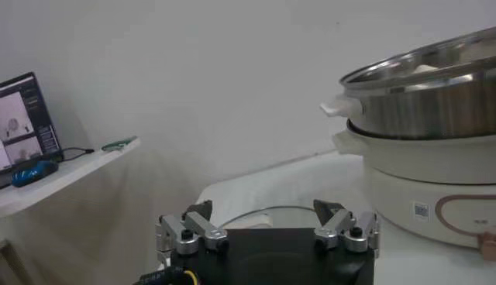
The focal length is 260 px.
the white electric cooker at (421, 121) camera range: 26.9 cm.
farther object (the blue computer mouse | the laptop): The laptop.
